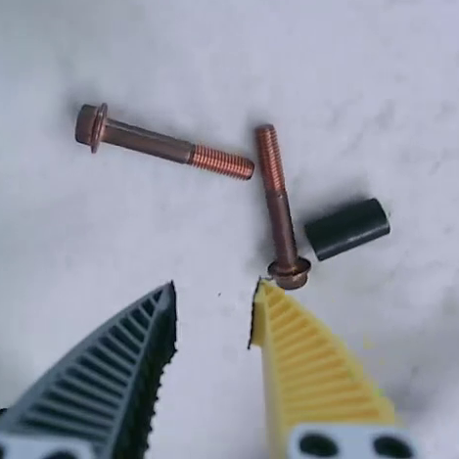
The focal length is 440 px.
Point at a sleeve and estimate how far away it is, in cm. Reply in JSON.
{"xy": [345, 227], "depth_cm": 19.5}
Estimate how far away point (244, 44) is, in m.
0.182
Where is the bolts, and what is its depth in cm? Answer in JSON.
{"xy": [162, 147], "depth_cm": 18.8}
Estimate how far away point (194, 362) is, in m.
0.238
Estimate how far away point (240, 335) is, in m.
0.233
